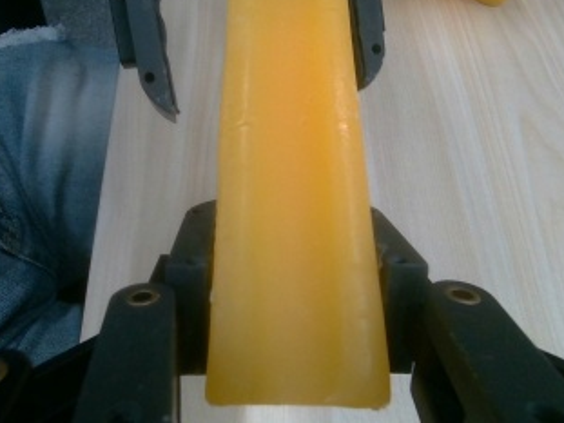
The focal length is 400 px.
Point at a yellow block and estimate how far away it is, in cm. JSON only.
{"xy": [296, 318], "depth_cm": 6.7}
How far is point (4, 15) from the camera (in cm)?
34.0
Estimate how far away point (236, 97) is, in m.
0.084
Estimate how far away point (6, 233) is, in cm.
22.1
